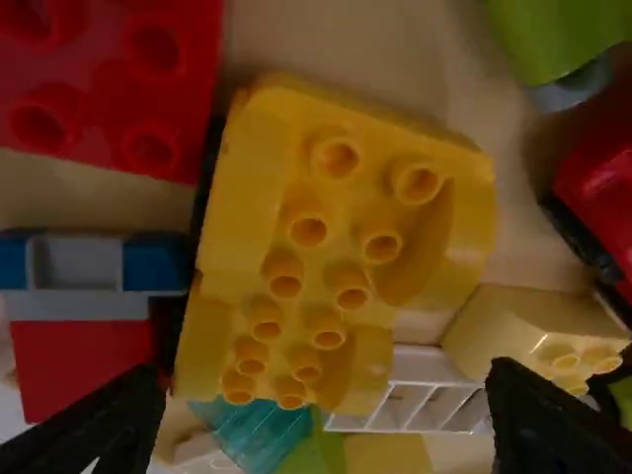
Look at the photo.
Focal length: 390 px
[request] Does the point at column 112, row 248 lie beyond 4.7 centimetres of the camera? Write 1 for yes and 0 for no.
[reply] 1
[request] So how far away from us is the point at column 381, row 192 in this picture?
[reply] Approximately 7.7 centimetres
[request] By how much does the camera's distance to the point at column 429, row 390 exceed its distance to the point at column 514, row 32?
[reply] Approximately 7.2 centimetres
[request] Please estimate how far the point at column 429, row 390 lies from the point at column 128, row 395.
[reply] Approximately 10.3 centimetres
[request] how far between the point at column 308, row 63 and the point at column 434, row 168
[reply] Approximately 3.6 centimetres
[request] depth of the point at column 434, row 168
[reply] Approximately 7.2 centimetres
